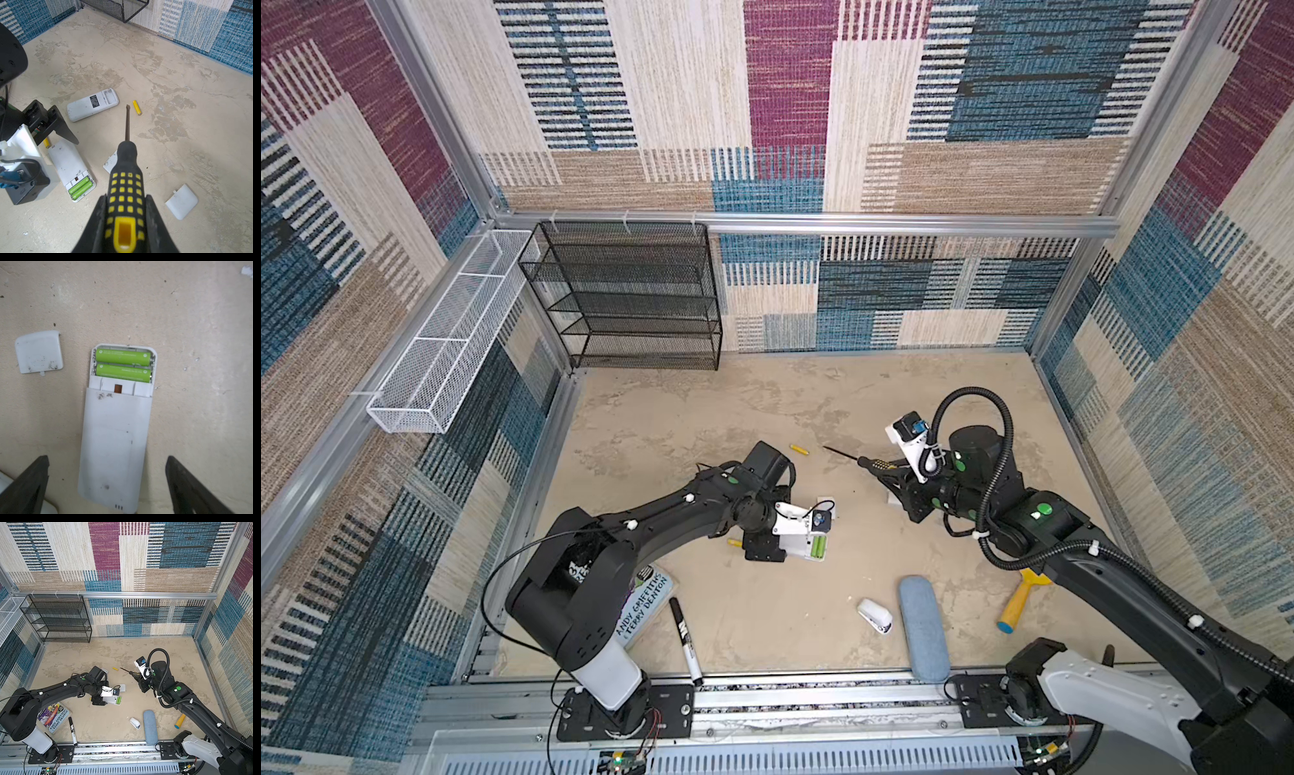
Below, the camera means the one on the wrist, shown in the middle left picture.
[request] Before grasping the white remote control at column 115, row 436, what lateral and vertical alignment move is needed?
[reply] right 0.008 metres; up 0.001 metres
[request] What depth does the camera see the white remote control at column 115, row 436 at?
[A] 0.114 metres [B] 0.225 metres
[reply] [A]
